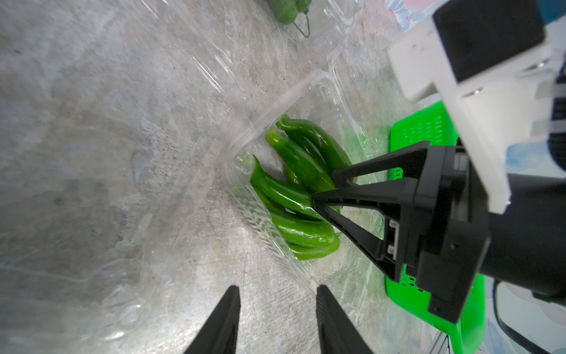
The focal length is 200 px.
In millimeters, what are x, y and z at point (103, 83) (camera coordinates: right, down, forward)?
(-102, -53, 115)

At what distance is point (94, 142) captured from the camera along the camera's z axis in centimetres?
11.1

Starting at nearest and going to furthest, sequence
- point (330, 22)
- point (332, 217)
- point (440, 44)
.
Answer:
point (440, 44)
point (332, 217)
point (330, 22)

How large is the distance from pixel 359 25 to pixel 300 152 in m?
0.291

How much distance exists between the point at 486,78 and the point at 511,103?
24 millimetres

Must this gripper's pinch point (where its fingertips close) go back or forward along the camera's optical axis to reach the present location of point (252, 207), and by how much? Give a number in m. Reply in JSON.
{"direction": "forward", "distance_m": 0.070}

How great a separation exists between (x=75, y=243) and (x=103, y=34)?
0.370ft

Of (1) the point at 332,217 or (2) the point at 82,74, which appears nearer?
(2) the point at 82,74

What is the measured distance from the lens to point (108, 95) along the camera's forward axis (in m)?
0.116

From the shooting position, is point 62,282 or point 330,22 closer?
point 62,282

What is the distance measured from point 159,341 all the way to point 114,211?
0.081 meters

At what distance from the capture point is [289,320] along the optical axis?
19.3 centimetres

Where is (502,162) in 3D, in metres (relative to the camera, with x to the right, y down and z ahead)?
(0.105, -0.008, 0.093)

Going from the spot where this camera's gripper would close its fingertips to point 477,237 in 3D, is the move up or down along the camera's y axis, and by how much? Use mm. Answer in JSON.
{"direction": "up", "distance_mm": 28}

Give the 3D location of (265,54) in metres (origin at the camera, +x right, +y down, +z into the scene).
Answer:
(-0.013, -0.116, 0.196)

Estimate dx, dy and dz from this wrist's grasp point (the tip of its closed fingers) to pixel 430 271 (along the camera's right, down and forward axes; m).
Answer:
(0.079, -0.006, 0.007)

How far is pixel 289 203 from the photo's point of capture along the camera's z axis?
170 mm

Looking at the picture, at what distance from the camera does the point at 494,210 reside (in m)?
0.094

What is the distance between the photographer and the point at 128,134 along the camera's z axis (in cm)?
12.1

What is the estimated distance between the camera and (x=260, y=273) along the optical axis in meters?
0.175

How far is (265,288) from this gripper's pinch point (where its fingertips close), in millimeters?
93

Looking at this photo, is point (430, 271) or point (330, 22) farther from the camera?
point (330, 22)

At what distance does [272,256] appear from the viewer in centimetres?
18.5

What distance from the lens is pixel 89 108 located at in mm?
111

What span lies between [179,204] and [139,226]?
0.025 m

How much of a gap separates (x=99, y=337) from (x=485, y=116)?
0.220 m

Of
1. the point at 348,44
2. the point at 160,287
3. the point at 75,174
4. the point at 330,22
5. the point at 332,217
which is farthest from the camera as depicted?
the point at 348,44
